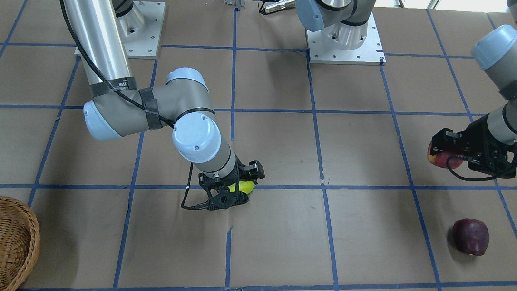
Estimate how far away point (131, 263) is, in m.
0.749
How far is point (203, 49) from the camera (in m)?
1.084
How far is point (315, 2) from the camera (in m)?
0.872
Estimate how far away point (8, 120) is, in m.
0.914
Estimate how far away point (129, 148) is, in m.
0.898
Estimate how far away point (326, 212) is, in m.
0.831
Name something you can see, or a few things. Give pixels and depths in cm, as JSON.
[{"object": "dark red apple", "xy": [472, 235], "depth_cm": 75.1}]
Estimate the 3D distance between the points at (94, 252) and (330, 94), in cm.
76.4
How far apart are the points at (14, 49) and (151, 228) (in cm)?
75.9
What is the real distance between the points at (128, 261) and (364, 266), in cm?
54.3
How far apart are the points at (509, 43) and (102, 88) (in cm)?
69.2
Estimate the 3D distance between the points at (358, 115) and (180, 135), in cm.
61.3
